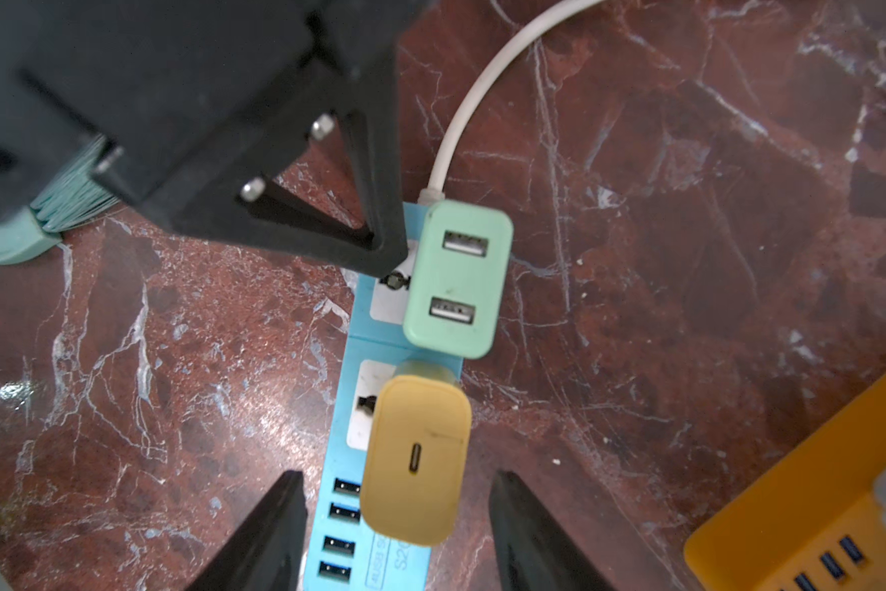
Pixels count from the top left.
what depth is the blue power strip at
It's 0.136 metres away.
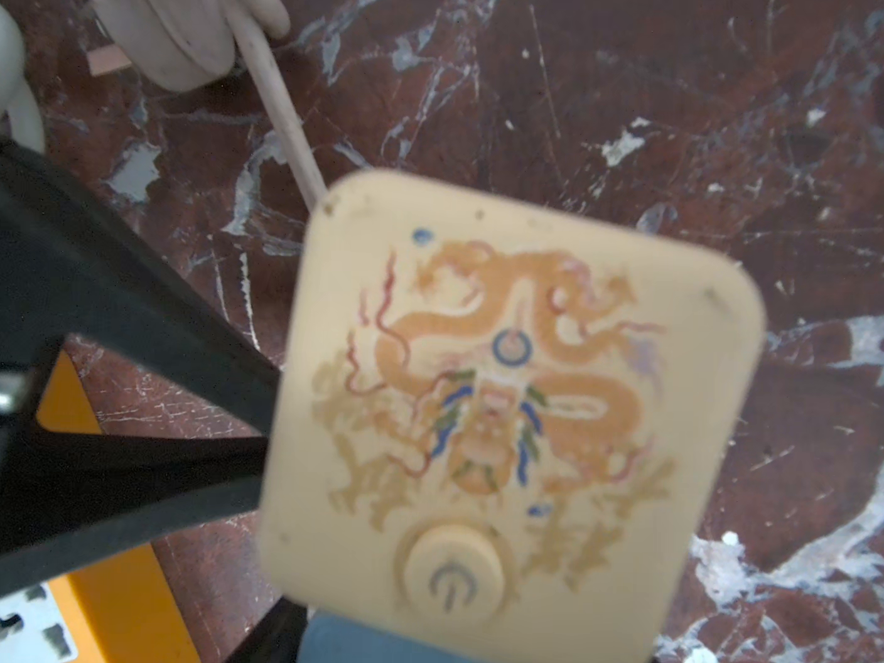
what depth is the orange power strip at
It's 0.137 metres away.
